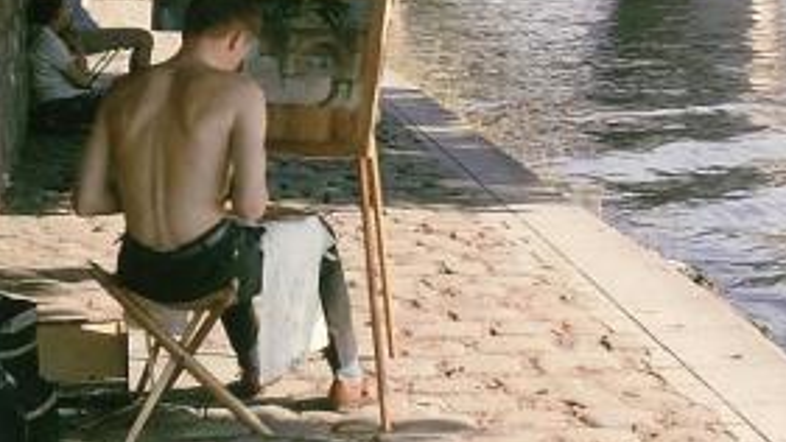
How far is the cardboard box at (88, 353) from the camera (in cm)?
653.5
